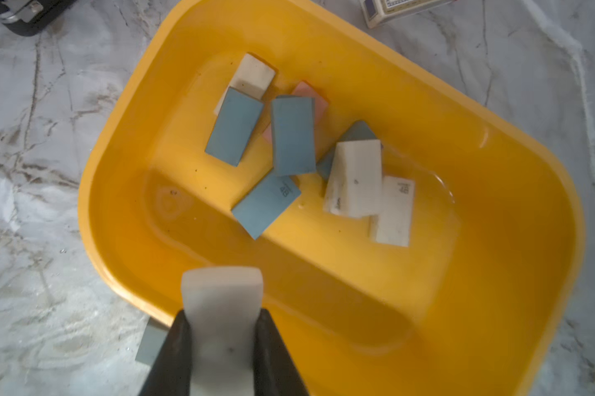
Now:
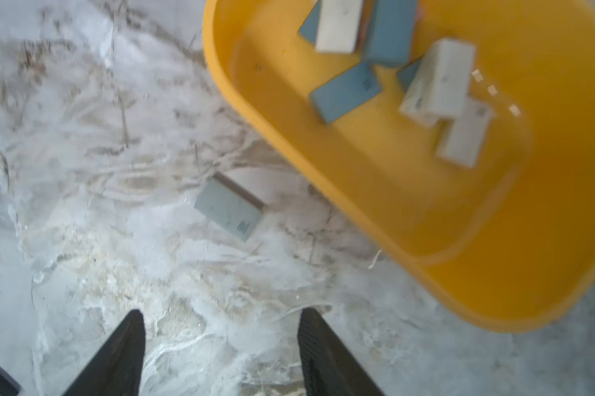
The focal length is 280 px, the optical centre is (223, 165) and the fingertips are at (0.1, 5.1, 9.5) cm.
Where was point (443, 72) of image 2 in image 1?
[352, 175]
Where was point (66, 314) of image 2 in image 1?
out of view
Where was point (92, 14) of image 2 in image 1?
out of view
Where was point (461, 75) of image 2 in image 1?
[371, 173]
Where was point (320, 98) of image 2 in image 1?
[243, 214]
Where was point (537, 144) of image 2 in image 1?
[463, 208]
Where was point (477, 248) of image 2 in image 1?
[427, 329]
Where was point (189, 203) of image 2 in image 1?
[132, 351]
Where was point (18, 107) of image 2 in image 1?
out of view
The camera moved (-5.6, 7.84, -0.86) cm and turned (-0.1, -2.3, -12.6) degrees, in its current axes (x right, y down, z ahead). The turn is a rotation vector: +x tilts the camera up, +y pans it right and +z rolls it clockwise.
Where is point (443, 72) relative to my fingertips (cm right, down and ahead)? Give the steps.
Match in image 1: (352, 175)
Lens distortion: small
Without the rotation = (352, 175) rotated by (0.1, 2.3, 12.6) degrees = (360, 204)
Shift in y = 204 − 72 = 132 px
Pixels from centre = 204 − 165 = 39 px
Depth = (focal length × move down − pixels from centre × move ahead) ÷ shift = (280 × 7.84 − 39 × (-0.86)) ÷ 132 = (2195.2 − (-33.54)) ÷ 132 = 2228.74 ÷ 132 = 16.9 cm
Right of the camera ≈ 13.3 cm
Down from the camera ≈ -5.3 cm
From the fingertips = (right, down, depth) − fingertips = (13.3, -5.3, 16.9) − (0.1, 5.1, 9.5) = (13.2, -10.4, 7.4) cm
Between the fingers? no
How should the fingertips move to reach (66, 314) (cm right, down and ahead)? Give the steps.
Match in image 1: out of view, so can't triangulate
Depth by eye ≈ 20.4 cm
Right of the camera ≈ -11.5 cm
Down from the camera ≈ 10.1 cm
From the fingertips = (right, down, depth) − fingertips = (-11.5, 10.1, 20.4) − (0.1, 5.1, 9.5) = (-11.6, 5.0, 10.9) cm
Between the fingers? no
